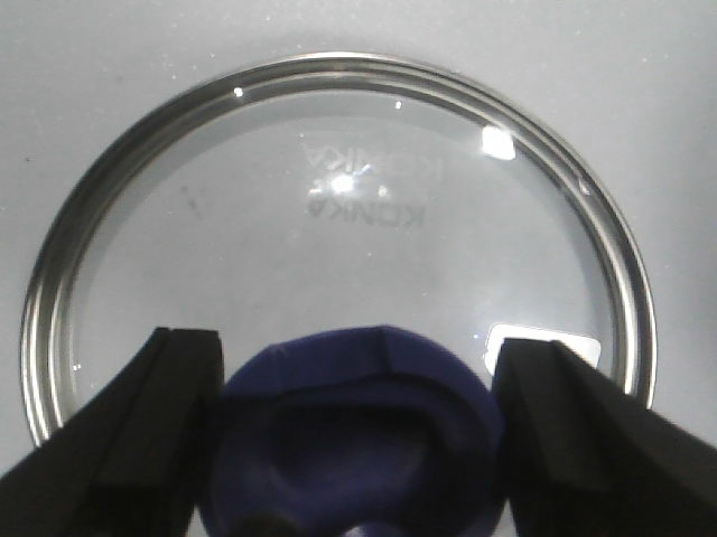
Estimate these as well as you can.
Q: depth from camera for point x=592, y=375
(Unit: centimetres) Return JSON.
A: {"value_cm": 9.6}
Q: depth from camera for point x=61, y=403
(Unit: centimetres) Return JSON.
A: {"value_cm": 15.8}
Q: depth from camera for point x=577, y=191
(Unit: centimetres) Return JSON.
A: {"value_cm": 15.8}
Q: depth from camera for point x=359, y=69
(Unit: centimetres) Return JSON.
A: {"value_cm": 14.6}
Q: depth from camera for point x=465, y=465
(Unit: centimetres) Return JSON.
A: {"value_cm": 9.9}
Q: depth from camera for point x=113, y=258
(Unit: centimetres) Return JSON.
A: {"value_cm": 15.5}
